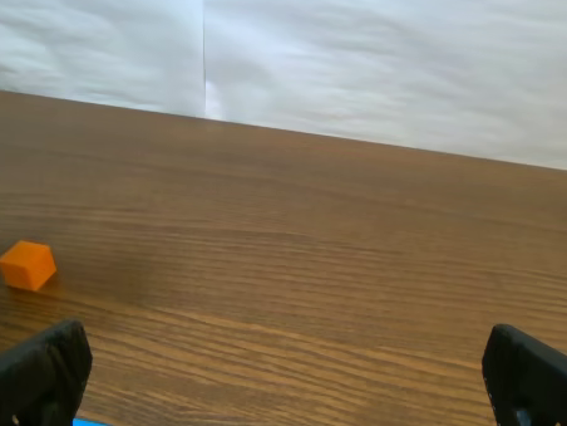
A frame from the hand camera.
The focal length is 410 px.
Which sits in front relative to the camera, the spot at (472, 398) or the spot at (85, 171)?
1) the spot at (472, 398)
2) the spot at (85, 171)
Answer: 1) the spot at (472, 398)
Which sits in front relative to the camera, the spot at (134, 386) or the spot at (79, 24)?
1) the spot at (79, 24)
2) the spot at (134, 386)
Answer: 2) the spot at (134, 386)
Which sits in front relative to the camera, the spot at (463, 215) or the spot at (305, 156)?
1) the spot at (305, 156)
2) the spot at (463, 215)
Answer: 2) the spot at (463, 215)
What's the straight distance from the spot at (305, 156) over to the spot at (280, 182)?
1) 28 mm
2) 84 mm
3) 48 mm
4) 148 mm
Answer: 2) 84 mm
